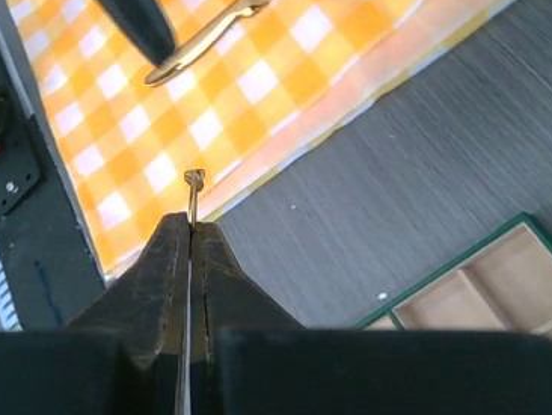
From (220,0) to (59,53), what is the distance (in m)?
0.180

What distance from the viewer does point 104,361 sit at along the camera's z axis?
38mm

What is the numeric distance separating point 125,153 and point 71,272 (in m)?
0.112

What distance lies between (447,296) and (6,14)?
50.0cm

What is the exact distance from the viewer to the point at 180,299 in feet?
0.302

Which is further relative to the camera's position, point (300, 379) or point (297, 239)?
point (297, 239)

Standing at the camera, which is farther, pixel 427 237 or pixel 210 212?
pixel 210 212

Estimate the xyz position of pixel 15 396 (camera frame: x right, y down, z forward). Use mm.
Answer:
(-14, 10, 31)

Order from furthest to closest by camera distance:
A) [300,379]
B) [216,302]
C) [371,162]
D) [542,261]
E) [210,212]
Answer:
[210,212] → [371,162] → [542,261] → [216,302] → [300,379]

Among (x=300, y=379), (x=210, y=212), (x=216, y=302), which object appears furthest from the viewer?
(x=210, y=212)

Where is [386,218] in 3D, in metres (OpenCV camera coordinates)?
(0.065, 0.006, 0.367)

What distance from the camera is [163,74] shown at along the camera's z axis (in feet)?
1.497

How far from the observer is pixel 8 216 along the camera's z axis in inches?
20.99

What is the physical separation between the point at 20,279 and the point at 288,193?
0.275 m

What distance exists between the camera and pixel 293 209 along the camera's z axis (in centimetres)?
39.8

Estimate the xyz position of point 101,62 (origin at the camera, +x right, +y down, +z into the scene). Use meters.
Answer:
(-0.152, -0.126, 0.494)

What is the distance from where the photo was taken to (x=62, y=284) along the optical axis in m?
0.489

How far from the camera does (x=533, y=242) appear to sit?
325mm

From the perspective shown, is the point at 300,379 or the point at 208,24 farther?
the point at 208,24

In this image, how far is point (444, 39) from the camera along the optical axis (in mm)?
355

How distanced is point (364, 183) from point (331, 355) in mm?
345

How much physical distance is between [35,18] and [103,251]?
254 millimetres

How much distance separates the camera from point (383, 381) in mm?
35
